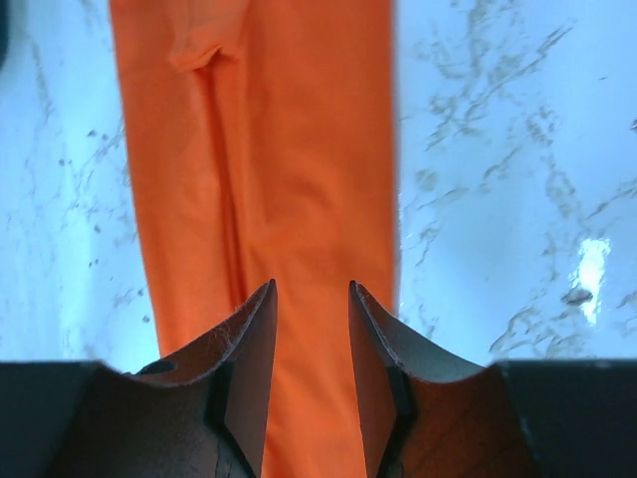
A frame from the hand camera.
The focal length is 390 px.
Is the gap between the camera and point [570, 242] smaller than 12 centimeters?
No
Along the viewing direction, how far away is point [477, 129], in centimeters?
~20.4 centimeters
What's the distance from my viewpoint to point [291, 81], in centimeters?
~24.1 centimeters
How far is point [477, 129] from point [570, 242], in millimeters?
~73 millimeters
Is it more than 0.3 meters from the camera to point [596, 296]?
No
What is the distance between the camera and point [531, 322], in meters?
~0.202 meters
